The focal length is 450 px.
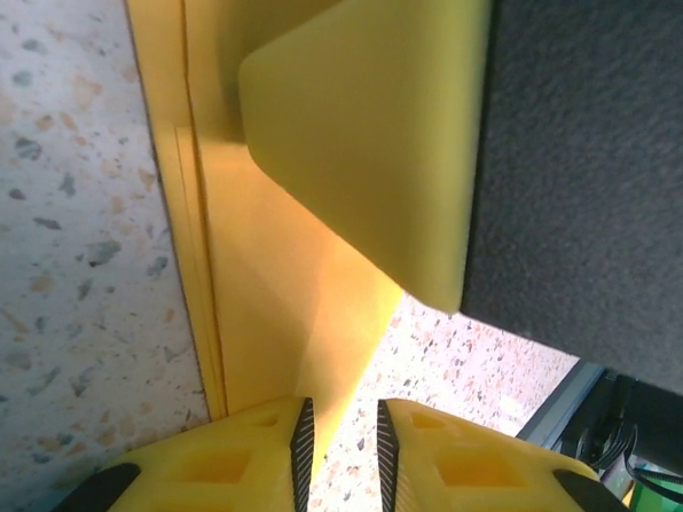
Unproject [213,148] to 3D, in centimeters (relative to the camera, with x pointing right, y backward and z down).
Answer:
(-1.9, -6.8, -1.6)

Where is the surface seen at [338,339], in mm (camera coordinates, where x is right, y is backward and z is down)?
(-1, -100, 19)

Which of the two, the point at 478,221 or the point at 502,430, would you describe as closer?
the point at 478,221

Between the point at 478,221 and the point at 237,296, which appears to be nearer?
the point at 478,221

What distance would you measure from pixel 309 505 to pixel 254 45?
3.96 inches

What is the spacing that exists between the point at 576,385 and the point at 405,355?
217mm

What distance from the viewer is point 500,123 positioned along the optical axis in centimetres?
3.8

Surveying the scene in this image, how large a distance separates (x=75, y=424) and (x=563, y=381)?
26.3 cm

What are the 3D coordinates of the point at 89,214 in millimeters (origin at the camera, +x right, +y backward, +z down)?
(-33, -58, -5)

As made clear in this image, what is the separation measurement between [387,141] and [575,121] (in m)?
0.02

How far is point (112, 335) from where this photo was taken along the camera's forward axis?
0.209 ft

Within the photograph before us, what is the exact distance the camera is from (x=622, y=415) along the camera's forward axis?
1.060ft

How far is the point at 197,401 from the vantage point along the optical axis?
7.7 centimetres

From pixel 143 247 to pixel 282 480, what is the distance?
0.04 metres

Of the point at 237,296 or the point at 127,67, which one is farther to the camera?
the point at 237,296

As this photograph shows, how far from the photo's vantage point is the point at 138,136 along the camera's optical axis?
6.0 centimetres

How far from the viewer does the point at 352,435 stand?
0.373 feet

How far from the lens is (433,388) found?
140mm

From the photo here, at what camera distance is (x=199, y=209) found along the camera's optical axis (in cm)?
6.9

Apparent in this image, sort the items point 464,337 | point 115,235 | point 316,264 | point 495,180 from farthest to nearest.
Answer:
1. point 464,337
2. point 316,264
3. point 115,235
4. point 495,180

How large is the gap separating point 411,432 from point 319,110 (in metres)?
0.05

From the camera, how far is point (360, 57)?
0.04m

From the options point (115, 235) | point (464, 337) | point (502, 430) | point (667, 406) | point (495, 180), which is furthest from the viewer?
point (667, 406)
